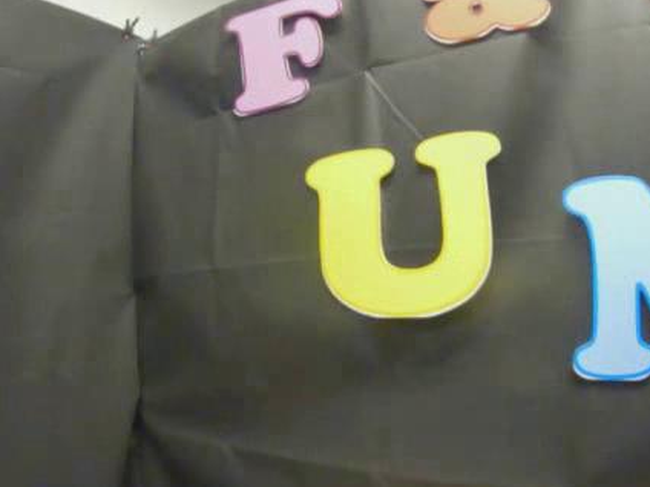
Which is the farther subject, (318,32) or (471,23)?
(318,32)

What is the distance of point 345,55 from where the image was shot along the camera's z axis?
1.008m

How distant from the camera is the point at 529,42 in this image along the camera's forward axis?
0.785m

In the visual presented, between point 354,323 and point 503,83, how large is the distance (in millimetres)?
561

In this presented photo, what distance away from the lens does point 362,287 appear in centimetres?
85.2

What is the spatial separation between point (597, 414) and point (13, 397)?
1079 millimetres

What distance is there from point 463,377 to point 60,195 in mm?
1020

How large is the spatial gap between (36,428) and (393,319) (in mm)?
789

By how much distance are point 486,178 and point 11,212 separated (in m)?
0.974

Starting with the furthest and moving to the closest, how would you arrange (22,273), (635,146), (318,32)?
(318,32), (22,273), (635,146)

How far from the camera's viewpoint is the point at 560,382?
0.631 metres

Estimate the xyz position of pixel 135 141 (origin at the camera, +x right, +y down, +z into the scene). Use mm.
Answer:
(-535, -364, 1346)

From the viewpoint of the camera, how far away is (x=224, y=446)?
0.912 meters

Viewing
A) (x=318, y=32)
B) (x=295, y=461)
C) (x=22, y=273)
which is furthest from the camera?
(x=318, y=32)

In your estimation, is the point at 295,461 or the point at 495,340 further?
the point at 295,461

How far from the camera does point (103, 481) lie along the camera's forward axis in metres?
0.950

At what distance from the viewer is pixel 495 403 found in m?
0.671

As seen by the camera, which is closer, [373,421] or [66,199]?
[373,421]

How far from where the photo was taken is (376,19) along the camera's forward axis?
0.983 meters

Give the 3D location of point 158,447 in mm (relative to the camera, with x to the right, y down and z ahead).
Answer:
(-396, 542, 1018)

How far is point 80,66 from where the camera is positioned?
1252mm

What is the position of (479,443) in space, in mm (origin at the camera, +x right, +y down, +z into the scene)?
(245, 330, 663)

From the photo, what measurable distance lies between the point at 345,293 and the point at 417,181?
0.260m
